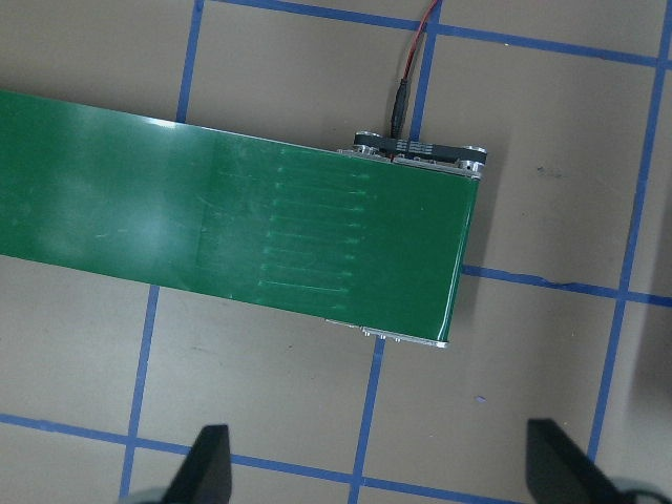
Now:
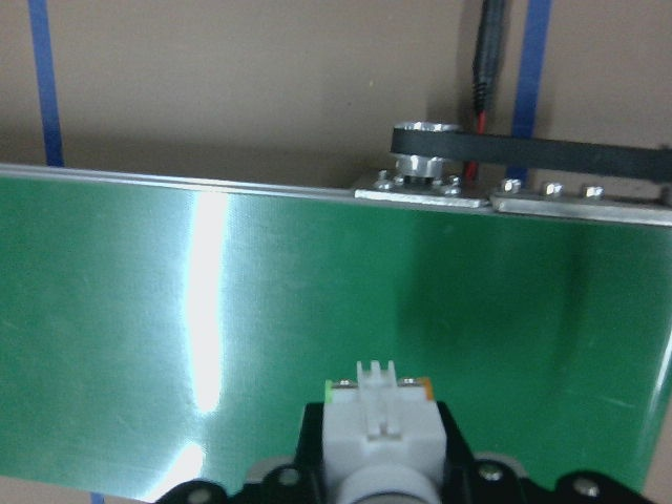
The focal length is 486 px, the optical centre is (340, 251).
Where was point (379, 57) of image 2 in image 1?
[352, 109]
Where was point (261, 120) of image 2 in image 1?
[289, 130]
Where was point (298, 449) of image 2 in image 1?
on the gripper
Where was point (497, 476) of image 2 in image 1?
on the gripper
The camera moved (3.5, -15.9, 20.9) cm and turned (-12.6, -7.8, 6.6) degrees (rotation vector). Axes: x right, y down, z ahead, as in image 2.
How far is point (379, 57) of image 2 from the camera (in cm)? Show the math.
Match in image 1: (352, 109)
Lens distortion: small
Without the rotation = (352, 109) rotated by (12.6, 7.8, -6.6) degrees = (398, -24)
Shift in y = -24 - 57 = -81 px
Pixels from centre = -24 - 251 = -275 px
Depth = (focal length * move down - pixels from centre * move ahead) / shift = (486 * (-15.9) - (-275) * 20.9) / (-81) = (-7727.4 - (-5747.5)) / (-81) = -1979.9 / (-81) = 24.4 cm
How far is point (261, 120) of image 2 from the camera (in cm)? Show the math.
Match in image 1: (289, 130)
Lens distortion: small
Without the rotation = (289, 130) rotated by (12.6, 7.8, -6.6) degrees = (333, 13)
Shift in y = 13 - 120 = -107 px
Pixels from centre = 13 - 251 = -238 px
Depth = (focal length * move down - pixels from centre * move ahead) / shift = (486 * (-15.9) - (-238) * 20.9) / (-107) = (-7727.4 - (-4974.2)) / (-107) = -2753.2 / (-107) = 25.7 cm
